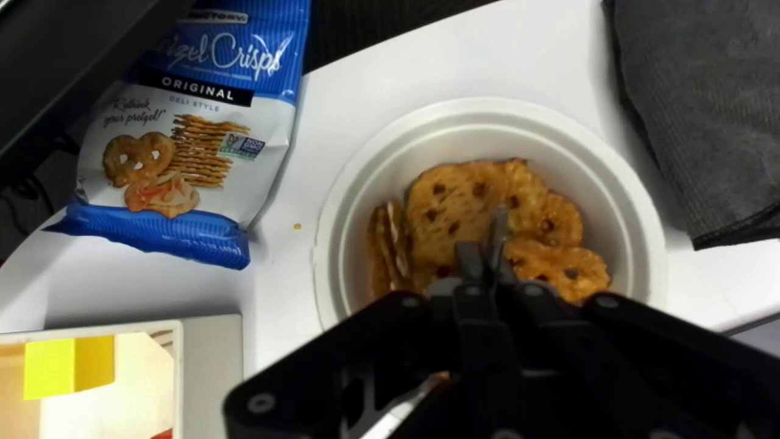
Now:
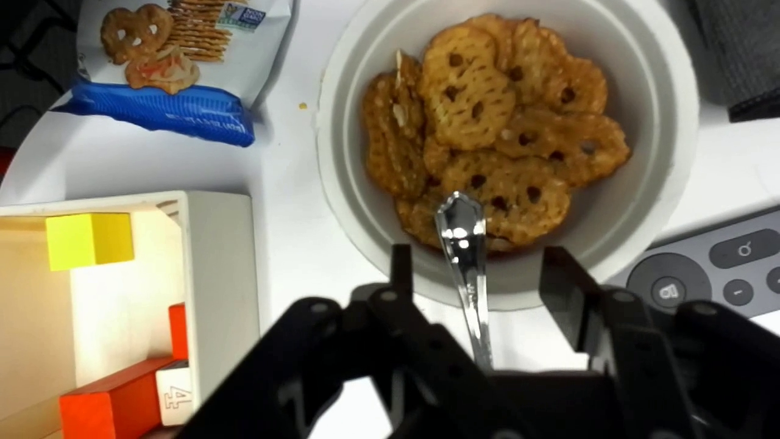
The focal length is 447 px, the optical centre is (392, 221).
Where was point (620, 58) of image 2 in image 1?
[592, 198]
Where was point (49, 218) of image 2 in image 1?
[28, 343]
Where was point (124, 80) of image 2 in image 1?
[123, 203]
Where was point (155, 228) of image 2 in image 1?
[139, 349]
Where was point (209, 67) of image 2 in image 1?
[209, 193]
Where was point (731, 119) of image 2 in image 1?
[695, 248]
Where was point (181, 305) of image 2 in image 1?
[168, 434]
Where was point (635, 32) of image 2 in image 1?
[604, 178]
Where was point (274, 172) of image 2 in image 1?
[266, 291]
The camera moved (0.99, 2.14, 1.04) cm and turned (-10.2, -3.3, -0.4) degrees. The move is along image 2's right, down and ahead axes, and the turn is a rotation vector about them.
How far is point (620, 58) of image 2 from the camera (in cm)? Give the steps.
In image 1: (592, 198)
Lens distortion: small
Corrected for the turn = (592, 198) rotated by (10.2, 3.3, 0.4) degrees = (630, 116)
Shift in y = 116 − 58 = 58 px
Pixels from centre = 116 − 221 = -105 px
Depth = (focal length × move down − pixels from centre × move ahead) ÷ shift = (447 × 2.14 − (-105) × 1.04) ÷ 58 = (956.58 − (-109.2)) ÷ 58 = 1065.78 ÷ 58 = 18.4 cm
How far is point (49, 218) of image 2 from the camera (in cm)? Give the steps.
In image 1: (28, 343)
Lens distortion: small
Corrected for the turn = (28, 343) rotated by (10.2, 3.3, 0.4) degrees = (78, 255)
Shift in y = 255 − 218 = 37 px
Pixels from centre = 255 − 221 = 34 px
Depth = (focal length × move down − pixels from centre × move ahead) ÷ shift = (447 × 2.14 − 34 × 1.04) ÷ 37 = (956.58 − 35.36) ÷ 37 = 921.22 ÷ 37 = 24.9 cm
